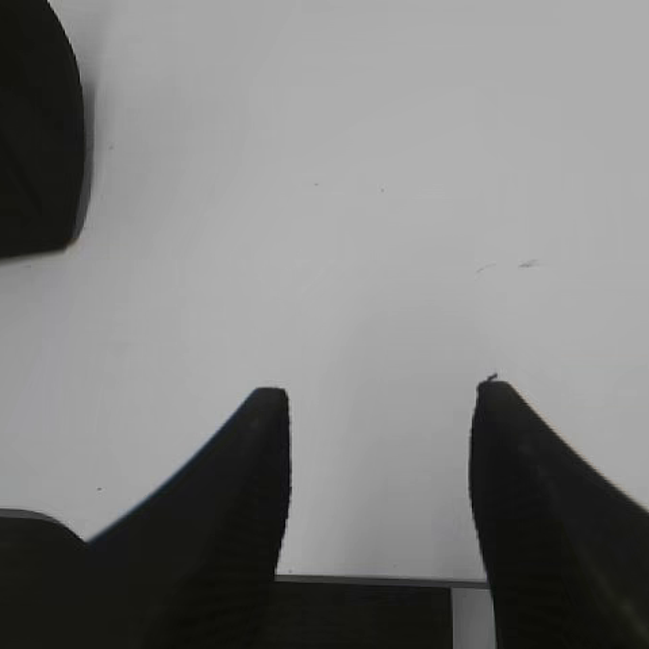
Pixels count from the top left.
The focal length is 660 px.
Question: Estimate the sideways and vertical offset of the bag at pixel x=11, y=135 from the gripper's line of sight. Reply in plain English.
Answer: I'd say 190 mm left and 7 mm up.

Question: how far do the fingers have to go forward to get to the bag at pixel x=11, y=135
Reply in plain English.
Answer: 259 mm forward.

